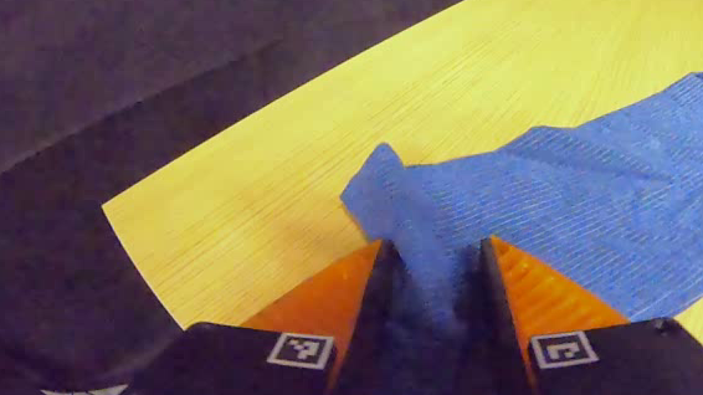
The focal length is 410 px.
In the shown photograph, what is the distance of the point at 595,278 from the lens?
0.145 metres

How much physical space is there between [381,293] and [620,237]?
119 millimetres

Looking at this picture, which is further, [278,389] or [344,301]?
[344,301]

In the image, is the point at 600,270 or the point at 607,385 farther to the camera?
the point at 600,270

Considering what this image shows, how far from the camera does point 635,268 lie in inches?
5.58

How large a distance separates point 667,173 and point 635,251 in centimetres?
6.3

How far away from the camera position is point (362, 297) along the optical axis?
11.6 centimetres

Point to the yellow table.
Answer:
[434, 76]

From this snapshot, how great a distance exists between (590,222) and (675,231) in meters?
0.046

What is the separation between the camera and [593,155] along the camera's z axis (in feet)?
0.618

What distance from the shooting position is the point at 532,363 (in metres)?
0.076

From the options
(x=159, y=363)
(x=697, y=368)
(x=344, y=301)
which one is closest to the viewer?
(x=697, y=368)

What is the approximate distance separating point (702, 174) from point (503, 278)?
152mm

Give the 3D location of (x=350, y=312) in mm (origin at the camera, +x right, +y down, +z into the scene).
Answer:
(-1, 37, 108)

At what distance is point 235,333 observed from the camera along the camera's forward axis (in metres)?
0.092

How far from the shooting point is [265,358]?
0.270ft

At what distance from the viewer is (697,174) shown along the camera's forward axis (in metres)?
0.159

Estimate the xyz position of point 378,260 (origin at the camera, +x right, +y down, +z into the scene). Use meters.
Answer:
(0.009, 0.026, 0.141)
